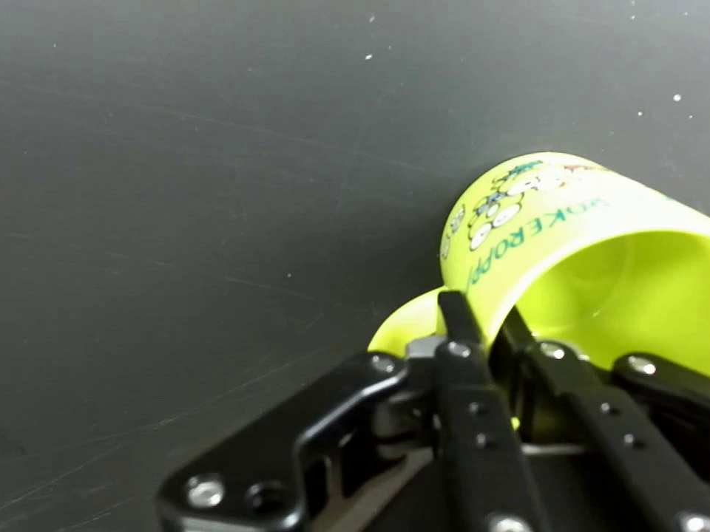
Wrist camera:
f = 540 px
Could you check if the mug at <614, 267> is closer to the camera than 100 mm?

No.

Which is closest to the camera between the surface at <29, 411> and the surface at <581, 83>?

surface at <581, 83>

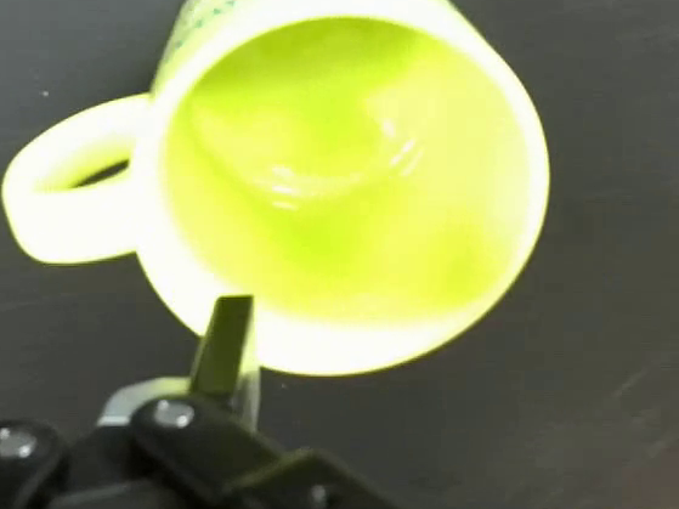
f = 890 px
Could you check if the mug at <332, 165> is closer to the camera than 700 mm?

Yes.

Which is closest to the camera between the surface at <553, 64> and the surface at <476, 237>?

surface at <476, 237>

